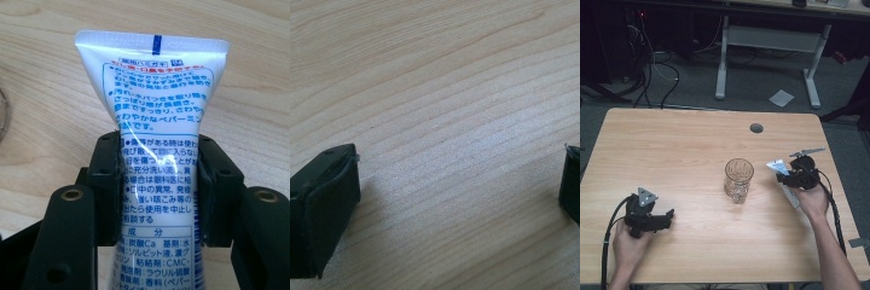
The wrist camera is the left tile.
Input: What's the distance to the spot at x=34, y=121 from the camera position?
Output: 16.3 cm
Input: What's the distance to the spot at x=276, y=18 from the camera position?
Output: 18.1 cm
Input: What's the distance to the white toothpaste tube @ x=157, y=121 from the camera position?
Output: 9.1 cm
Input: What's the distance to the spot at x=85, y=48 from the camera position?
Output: 9.6 cm
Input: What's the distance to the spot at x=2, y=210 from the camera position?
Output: 14.6 cm
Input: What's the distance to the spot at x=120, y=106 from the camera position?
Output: 9.3 cm
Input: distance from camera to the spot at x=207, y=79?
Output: 9.7 cm
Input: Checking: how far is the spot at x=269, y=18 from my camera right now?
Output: 18.1 cm
